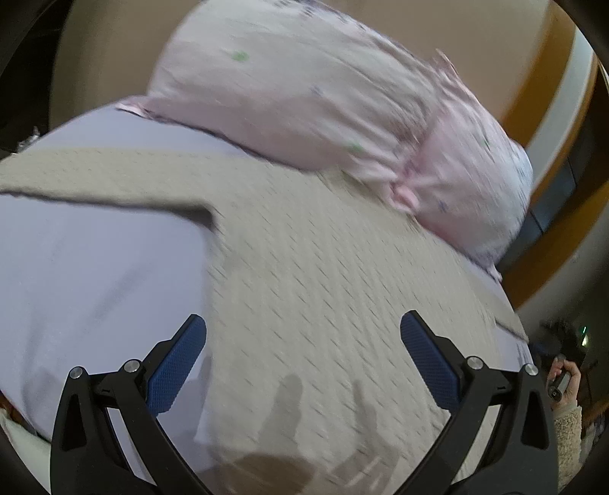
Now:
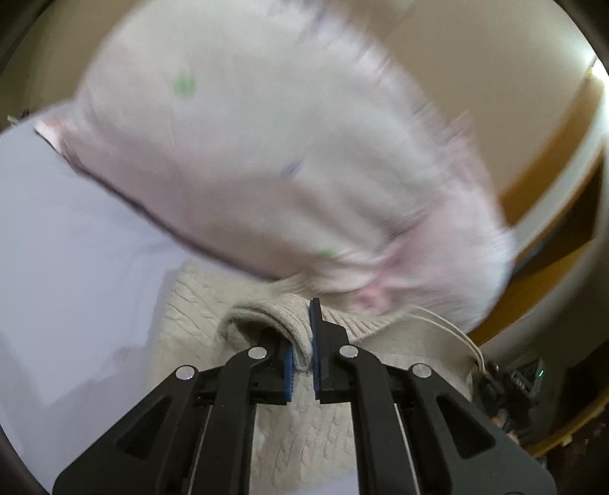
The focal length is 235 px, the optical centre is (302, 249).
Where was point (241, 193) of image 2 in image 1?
[288, 108]
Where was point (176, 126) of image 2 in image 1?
[239, 77]
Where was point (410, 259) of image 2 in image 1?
[431, 160]
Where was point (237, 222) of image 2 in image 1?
[289, 128]
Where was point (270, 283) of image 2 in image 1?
[318, 174]
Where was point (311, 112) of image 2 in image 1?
[321, 56]
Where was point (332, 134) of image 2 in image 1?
[338, 67]
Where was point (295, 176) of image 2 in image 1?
[321, 94]
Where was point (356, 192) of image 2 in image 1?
[366, 102]
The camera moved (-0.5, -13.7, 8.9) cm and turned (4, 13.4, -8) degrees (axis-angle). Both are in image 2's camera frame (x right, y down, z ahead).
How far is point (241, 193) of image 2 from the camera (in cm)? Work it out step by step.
In image 1: (288, 108)
Lens distortion: too large to triangulate
Estimated depth: about 21.4 cm
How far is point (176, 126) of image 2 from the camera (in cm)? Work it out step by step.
In image 1: (239, 77)
Lens distortion: too large to triangulate
Estimated depth: about 16.9 cm
